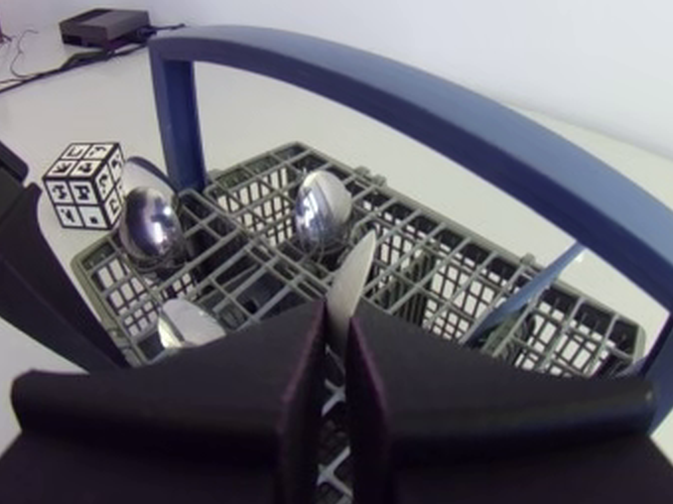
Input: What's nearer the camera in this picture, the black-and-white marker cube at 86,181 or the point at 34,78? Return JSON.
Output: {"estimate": "black-and-white marker cube at 86,181"}
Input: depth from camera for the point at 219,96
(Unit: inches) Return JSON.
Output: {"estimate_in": 23}
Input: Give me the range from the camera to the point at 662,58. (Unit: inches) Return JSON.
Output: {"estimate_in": 16}
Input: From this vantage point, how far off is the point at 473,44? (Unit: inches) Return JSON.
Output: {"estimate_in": 22}
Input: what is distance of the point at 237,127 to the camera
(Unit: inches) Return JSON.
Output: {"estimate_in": 20}
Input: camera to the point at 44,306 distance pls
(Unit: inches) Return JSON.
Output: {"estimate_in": 5}
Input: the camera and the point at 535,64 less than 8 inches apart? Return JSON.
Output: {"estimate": false}
